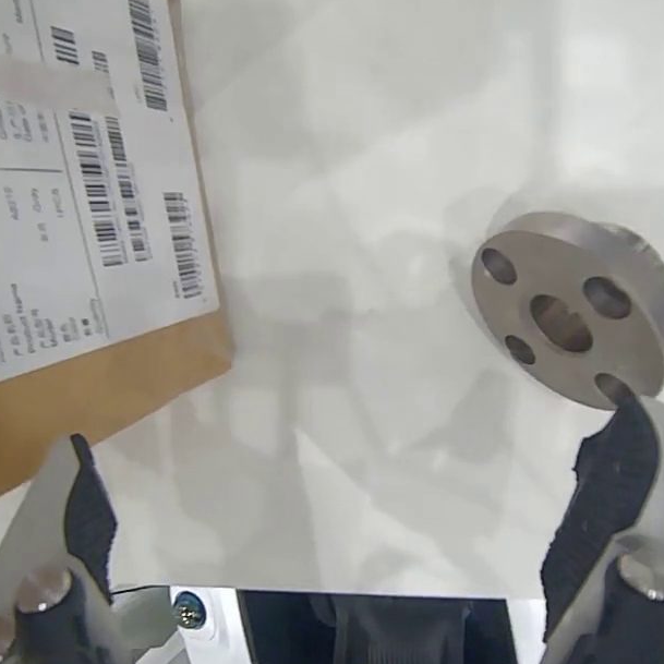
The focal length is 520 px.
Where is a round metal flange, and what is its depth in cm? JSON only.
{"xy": [571, 297], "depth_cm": 12.8}
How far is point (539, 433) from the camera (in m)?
0.165
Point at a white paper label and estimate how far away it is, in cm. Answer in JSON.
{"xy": [14, 57], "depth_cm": 11.0}
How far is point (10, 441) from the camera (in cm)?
11.2
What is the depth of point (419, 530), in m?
0.196
